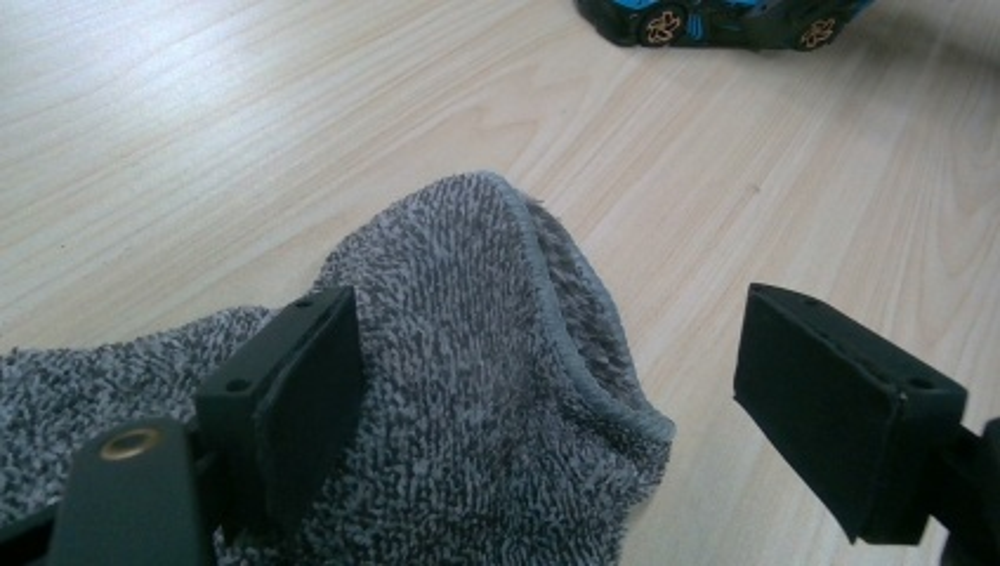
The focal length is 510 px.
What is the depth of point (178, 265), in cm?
15.4
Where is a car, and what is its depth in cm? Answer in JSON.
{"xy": [758, 24], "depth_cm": 24.7}
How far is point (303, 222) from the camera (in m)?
0.169
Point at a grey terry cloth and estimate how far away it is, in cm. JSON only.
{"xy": [498, 470], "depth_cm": 10.5}
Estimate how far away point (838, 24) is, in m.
0.252
